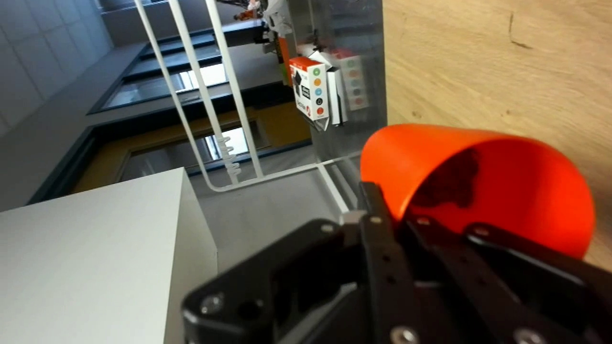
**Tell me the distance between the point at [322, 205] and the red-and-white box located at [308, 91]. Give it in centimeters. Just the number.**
49.7

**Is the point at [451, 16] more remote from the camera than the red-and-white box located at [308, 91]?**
No

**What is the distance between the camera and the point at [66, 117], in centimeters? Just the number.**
220.3

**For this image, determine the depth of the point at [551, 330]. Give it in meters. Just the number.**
0.071

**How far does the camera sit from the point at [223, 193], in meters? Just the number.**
1.492

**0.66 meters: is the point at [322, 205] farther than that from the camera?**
Yes

